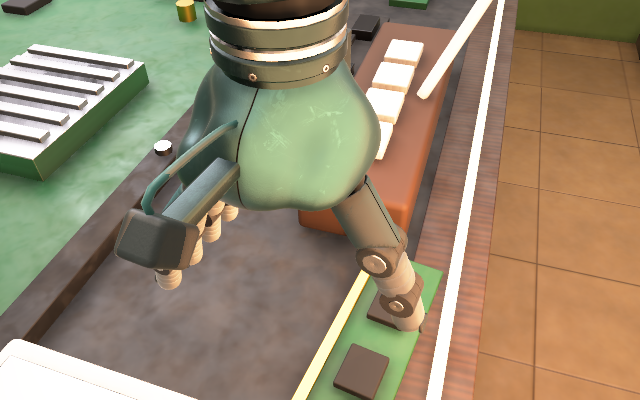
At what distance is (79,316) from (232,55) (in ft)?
1.443

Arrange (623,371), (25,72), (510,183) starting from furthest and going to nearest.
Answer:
(510,183), (623,371), (25,72)

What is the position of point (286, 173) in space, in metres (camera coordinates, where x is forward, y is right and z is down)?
(0.223, -0.014, -0.011)

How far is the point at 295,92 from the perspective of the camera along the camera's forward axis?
217 millimetres

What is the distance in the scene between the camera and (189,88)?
84.7cm

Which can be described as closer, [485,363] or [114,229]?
[114,229]

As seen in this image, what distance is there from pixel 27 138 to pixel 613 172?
1846mm

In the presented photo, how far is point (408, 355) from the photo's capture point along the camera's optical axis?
493 millimetres

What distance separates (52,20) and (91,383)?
0.872 metres

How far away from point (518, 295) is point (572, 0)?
174.9 centimetres

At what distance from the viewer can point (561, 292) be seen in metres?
1.482

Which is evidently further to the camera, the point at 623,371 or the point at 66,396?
the point at 623,371

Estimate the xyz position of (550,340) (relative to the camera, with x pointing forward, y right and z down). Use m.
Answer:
(1.370, 0.601, 0.366)

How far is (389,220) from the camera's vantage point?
0.897 ft

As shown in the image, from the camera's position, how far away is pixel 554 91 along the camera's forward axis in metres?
2.261

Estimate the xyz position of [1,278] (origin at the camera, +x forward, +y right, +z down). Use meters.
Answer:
(0.565, -0.342, 0.084)

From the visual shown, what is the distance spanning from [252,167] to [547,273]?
150.3 cm

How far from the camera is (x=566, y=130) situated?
2051mm

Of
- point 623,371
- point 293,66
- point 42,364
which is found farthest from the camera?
point 623,371

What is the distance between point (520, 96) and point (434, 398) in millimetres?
2025

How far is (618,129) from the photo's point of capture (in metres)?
2.050

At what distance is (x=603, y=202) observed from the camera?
174.9cm

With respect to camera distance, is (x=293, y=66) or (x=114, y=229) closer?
(x=293, y=66)
